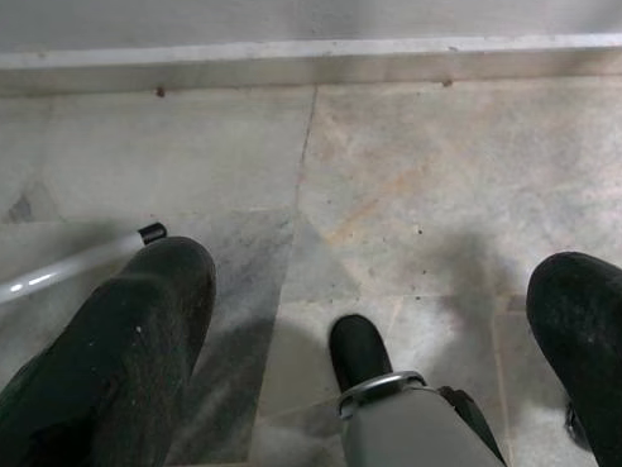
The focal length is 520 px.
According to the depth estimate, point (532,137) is 69.0 cm from the camera.
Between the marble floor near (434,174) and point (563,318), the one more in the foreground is point (563,318).
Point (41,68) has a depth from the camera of 67.1 cm.
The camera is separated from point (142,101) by 72.6 cm.
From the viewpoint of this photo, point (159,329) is 7.5 cm away.
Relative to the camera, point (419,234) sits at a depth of 68.4 cm.
